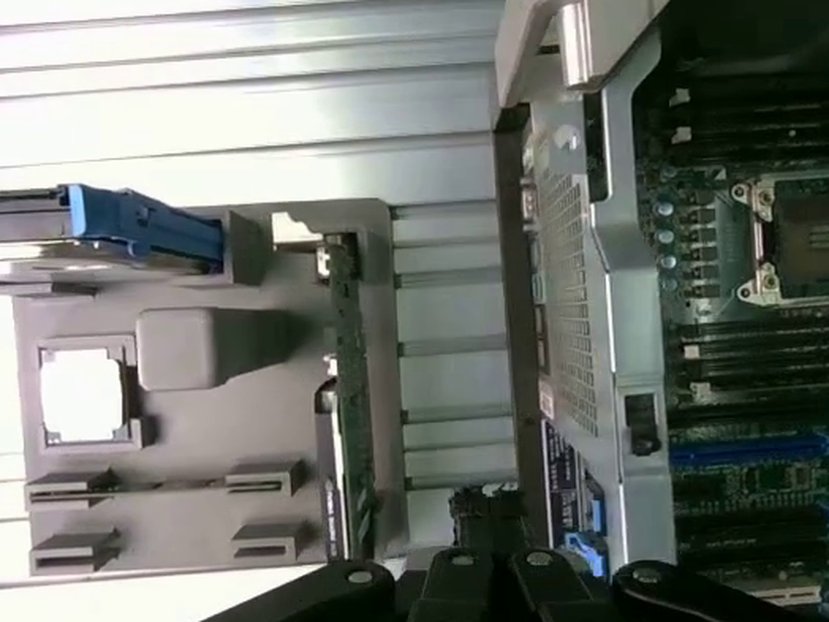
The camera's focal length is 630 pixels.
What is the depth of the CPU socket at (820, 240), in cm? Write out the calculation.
Physical size: about 7.5 cm
Opposite edges: (816, 171), (825, 304)
Apparent size = sqrt((825 - 816)^2 + (304 - 171)^2) = 133 px
Depth = focal length * physical size / apparent size = 630 * 7.5 / 133 = 35.5 cm
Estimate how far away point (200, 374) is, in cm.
21.7
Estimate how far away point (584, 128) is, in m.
0.212
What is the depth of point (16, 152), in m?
0.361
